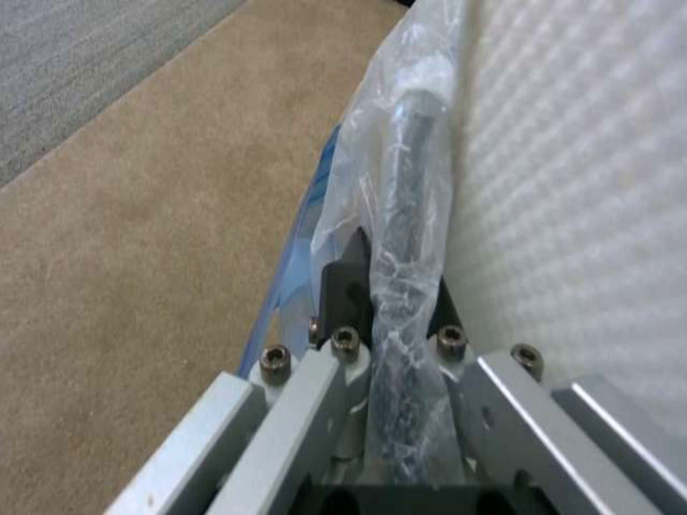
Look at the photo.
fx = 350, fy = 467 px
measured depth of the point at <354, 52> ... 0.94m
3D dist the point at <534, 166> to the point at <271, 175> ... 0.53m
the point at <534, 166> camera range ... 0.13m
camera-nearest of the point at <314, 148> and the point at <202, 197> ... The point at <202, 197>
